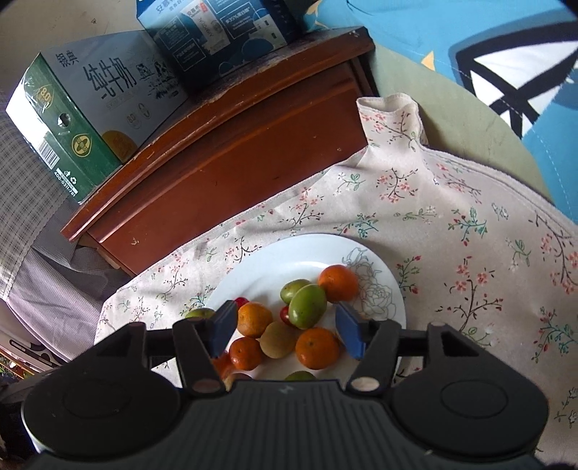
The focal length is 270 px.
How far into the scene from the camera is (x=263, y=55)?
383 millimetres

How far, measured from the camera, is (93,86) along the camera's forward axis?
23.1 cm

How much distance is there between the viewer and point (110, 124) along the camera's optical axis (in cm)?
25.5

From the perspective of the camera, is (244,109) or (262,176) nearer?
(244,109)

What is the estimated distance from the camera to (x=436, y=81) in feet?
0.50

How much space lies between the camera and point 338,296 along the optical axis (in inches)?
8.22

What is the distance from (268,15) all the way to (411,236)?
0.40 metres

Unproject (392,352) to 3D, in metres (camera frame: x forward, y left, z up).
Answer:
(0.070, -0.032, -0.032)

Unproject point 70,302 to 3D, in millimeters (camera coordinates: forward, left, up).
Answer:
(470, 502, -137)

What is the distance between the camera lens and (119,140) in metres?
0.27

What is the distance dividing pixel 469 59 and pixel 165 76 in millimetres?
504

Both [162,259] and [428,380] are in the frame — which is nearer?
[428,380]

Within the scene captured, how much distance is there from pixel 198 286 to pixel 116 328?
194mm

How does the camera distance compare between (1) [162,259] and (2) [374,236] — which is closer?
(2) [374,236]

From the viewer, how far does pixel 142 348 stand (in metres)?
0.07

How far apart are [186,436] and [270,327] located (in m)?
0.18

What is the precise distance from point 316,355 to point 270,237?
158mm

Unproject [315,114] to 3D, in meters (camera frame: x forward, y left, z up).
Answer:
(0.283, -0.034, 0.148)

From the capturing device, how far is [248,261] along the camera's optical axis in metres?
0.29

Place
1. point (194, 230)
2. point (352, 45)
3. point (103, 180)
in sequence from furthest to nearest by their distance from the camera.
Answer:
point (194, 230) > point (103, 180) > point (352, 45)

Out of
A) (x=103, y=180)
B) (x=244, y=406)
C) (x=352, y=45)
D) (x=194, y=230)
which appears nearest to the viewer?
(x=244, y=406)

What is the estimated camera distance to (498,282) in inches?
6.43

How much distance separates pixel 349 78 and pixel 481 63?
186mm
